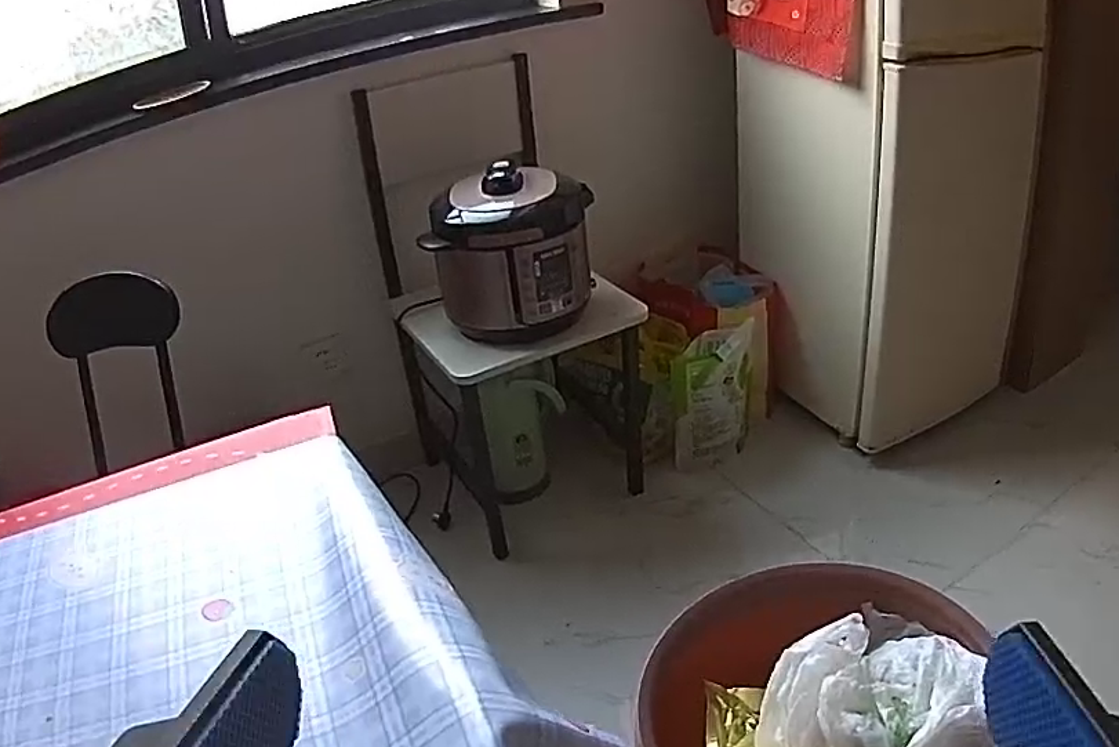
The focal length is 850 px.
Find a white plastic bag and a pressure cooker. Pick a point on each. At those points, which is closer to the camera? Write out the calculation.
White plastic bag: at (880, 714), depth ≈ 49.5 cm
Pressure cooker: at (508, 258), depth ≈ 137.3 cm
Comparison: 49.5 < 137.3
Closer to the camera: white plastic bag
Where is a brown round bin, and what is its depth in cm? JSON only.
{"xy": [679, 714], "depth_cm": 56.1}
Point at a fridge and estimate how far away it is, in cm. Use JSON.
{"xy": [930, 93], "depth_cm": 140.5}
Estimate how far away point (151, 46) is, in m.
1.327
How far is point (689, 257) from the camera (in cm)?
203.0
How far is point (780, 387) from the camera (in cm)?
201.0
